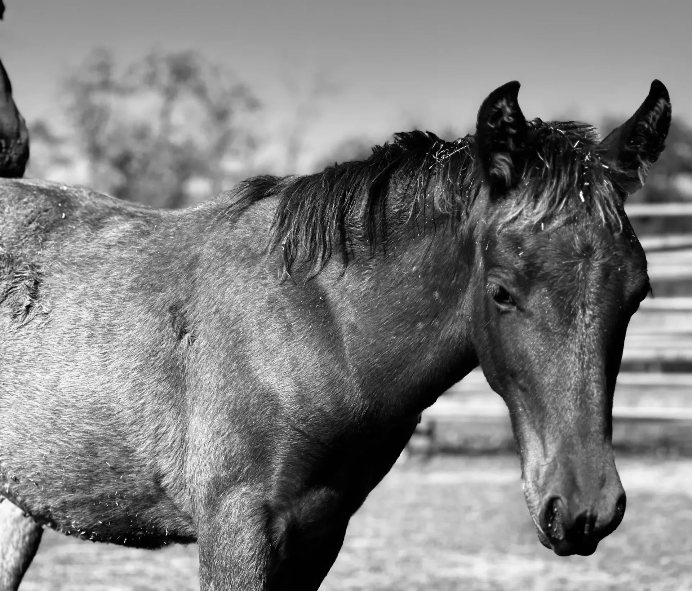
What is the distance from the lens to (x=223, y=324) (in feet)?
9.21

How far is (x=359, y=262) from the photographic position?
9.03 ft

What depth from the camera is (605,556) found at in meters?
6.14

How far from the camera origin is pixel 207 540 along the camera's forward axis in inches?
106

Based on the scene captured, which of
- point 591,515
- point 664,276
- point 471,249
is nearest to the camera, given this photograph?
point 591,515

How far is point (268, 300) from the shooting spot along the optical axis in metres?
2.78

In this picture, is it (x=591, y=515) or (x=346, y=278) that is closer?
(x=591, y=515)

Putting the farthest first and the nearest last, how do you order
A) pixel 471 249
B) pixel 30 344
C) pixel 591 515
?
pixel 30 344, pixel 471 249, pixel 591 515

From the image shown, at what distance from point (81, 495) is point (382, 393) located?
3.93 ft

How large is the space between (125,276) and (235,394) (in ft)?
2.28

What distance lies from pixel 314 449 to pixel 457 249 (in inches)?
31.0

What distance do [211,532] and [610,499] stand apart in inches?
50.9

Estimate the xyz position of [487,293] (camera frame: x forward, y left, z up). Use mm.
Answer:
(2377, -410, 7)

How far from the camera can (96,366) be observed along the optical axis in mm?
2947

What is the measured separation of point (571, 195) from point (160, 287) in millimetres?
1495

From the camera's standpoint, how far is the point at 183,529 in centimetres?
291

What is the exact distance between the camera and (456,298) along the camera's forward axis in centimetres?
257

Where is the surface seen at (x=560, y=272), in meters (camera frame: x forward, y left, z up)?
(2.21, -0.58, 0.06)

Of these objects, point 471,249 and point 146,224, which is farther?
point 146,224

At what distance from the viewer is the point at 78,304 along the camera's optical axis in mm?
3049

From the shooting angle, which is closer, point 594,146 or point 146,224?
point 594,146

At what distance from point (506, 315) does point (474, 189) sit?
0.46m

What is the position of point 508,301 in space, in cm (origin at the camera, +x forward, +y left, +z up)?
(231, -46, -2)
